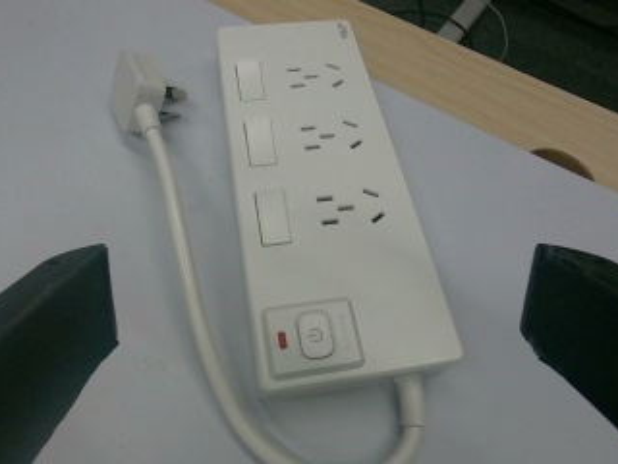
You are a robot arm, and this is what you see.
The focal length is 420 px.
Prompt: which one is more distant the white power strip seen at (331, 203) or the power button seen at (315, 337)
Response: the white power strip

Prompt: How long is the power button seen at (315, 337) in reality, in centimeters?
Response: approx. 1.8 cm

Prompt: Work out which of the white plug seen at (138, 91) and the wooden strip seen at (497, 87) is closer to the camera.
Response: the white plug

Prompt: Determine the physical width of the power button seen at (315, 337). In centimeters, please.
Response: approx. 1.2 cm

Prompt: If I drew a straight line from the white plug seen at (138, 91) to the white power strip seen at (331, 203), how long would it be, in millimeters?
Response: approx. 115 mm

